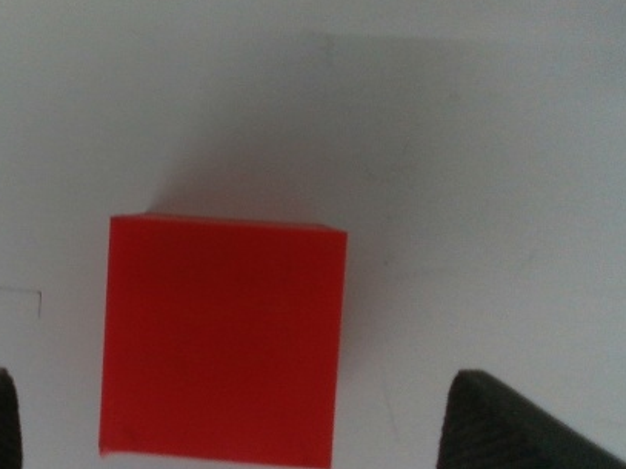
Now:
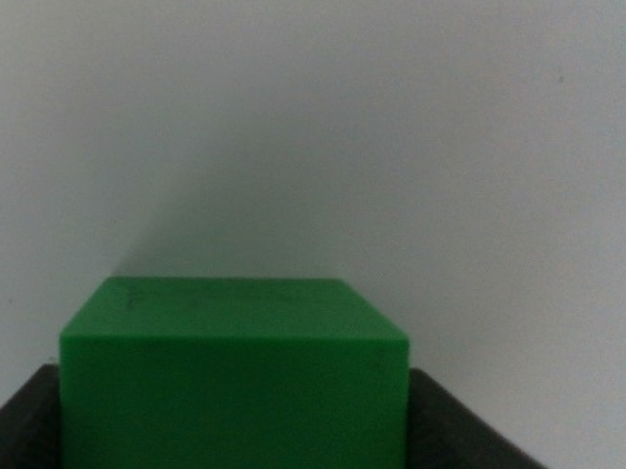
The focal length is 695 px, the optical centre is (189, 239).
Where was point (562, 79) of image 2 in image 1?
out of view
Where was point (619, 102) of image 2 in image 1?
out of view
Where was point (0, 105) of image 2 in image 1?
out of view
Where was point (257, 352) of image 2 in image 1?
moved
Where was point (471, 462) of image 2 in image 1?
on the gripper
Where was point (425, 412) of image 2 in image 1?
on the gripper
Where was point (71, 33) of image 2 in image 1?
out of view
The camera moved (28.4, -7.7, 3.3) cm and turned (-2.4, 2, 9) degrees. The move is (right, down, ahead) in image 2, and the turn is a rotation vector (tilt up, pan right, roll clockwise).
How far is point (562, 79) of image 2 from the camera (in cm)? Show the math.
Same point in image 1: out of view, so can't triangulate
Depth by eye: about 14.0 cm
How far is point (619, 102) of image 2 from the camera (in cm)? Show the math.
Same point in image 1: out of view, so can't triangulate
Depth by eye: about 14.0 cm
